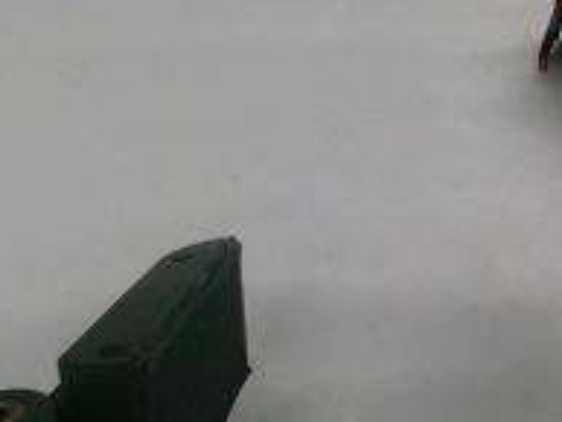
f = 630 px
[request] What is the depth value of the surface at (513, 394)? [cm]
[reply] 11.2 centimeters
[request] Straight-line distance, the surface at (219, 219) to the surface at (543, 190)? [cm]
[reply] 7.4 centimeters
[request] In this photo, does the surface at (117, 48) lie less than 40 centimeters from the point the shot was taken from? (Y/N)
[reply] Y
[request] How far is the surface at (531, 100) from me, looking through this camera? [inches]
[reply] 6.3 inches
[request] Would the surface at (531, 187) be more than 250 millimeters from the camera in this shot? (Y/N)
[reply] N
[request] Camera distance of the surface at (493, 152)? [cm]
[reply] 15.0 centimeters
